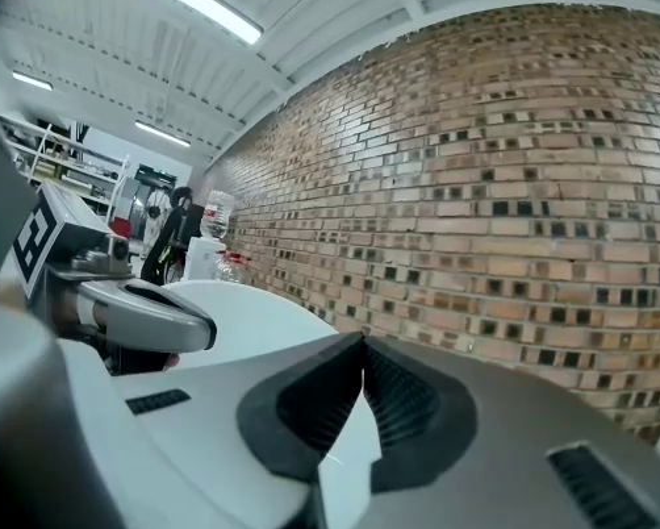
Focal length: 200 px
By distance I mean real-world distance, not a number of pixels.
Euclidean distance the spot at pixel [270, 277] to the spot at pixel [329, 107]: 1.221 m
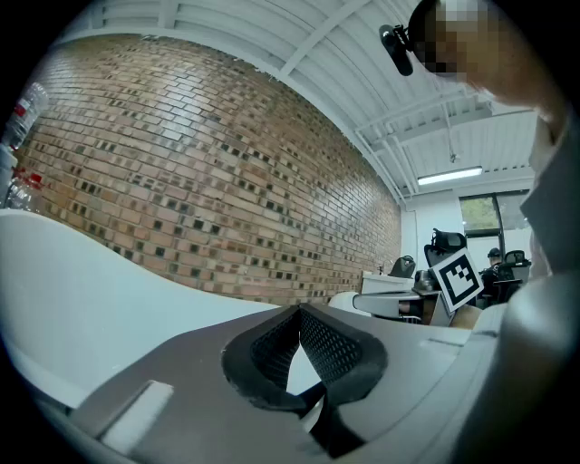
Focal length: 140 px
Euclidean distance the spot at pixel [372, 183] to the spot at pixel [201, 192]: 2.075 m
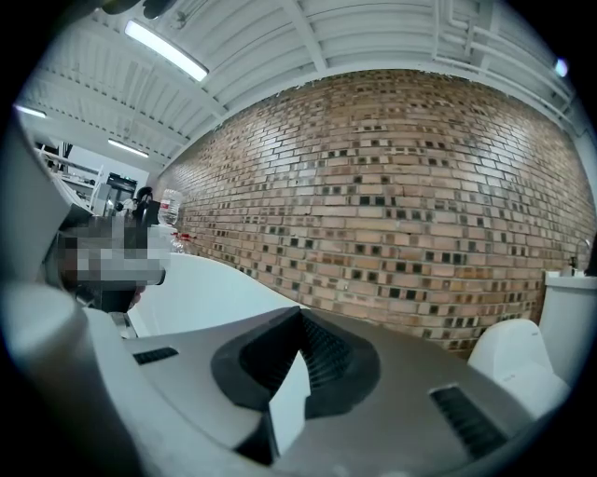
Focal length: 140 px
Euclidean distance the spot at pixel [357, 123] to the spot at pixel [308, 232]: 0.757 m
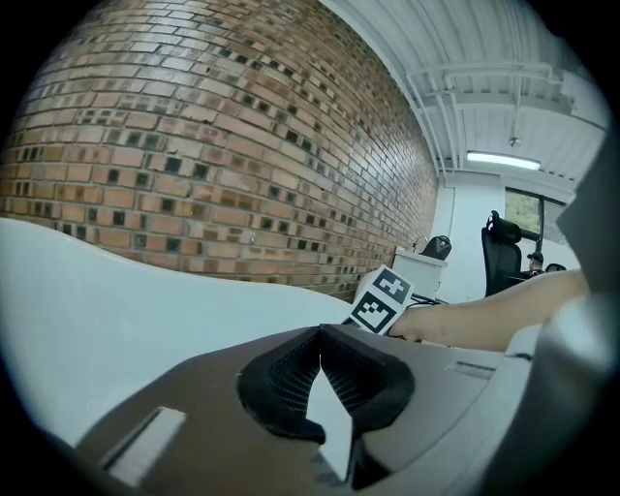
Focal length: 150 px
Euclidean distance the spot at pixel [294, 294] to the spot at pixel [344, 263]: 0.417 m
